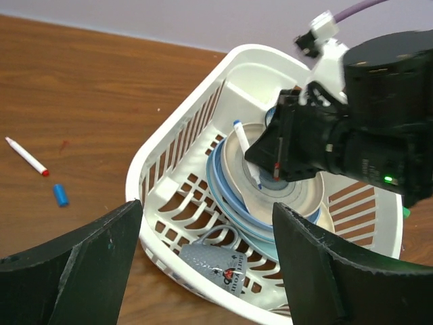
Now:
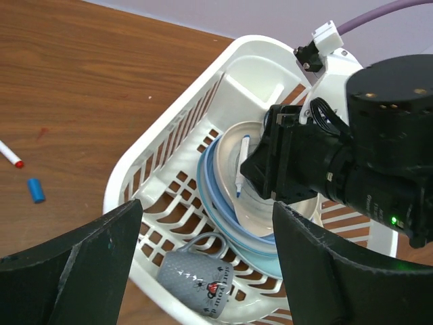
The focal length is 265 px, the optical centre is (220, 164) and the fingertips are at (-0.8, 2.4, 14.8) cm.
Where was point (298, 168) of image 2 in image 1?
[299, 145]
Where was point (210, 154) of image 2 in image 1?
[217, 154]
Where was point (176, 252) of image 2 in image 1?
[191, 245]
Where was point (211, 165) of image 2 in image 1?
[219, 163]
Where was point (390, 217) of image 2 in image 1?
[384, 176]
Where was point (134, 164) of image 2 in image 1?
[148, 159]
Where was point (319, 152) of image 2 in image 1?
[318, 129]
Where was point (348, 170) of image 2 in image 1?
[345, 140]
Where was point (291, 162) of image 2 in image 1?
[293, 139]
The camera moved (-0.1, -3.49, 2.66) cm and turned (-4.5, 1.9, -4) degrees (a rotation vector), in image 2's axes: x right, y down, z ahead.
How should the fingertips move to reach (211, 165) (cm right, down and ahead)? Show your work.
Same point in image 1: (219, 163)
Lens distortion: small
With the camera's turn undone = (219, 163) rotated by (4.5, -1.9, 4) degrees = (211, 142)
Parallax in y = 142 - 165 = -23 px
Pixels from centre = 142 - 164 = -22 px
Depth = (focal length * move down - pixels from centre * move ahead) / parallax = (265 * (-3.49) - (-22) * 2.66) / (-23) = (-924.85 - (-58.52)) / (-23) = -866.33 / (-23) = 37.7 cm
Right of the camera = (x - centre x) * depth / focal length = (211 - 220) * 37.7 / 265 = -1.3 cm
Down from the camera = (y - centre y) * depth / focal length = (165 - 164) * 37.7 / 265 = 0.1 cm
From the fingertips = (right, down, depth) - fingertips = (-1.3, 0.1, 37.7) - (-0.8, 2.4, 14.8) = (-0.5, -2.3, 22.9) cm
Between the fingers? no
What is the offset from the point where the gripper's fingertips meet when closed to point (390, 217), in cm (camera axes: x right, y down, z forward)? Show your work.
Same point in image 1: (384, 176)
Lens distortion: small
With the camera's turn undone = (384, 176) rotated by (4.5, -1.9, 4) degrees = (371, 166)
Parallax in y = 166 - 217 = -51 px
Pixels from centre = 166 - 164 = 2 px
Depth = (focal length * move down - pixels from centre * move ahead) / parallax = (265 * (-3.49) - 2 * 2.66) / (-51) = (-924.85 - 5.32) / (-51) = -930.17 / (-51) = 18.2 cm
Right of the camera = (x - centre x) * depth / focal length = (390 - 220) * 18.2 / 265 = 11.7 cm
Down from the camera = (y - centre y) * depth / focal length = (217 - 164) * 18.2 / 265 = 3.6 cm
From the fingertips = (right, down, depth) - fingertips = (11.7, 3.6, 18.2) - (-0.8, 2.4, 14.8) = (12.5, 1.2, 3.4) cm
Between the fingers? no
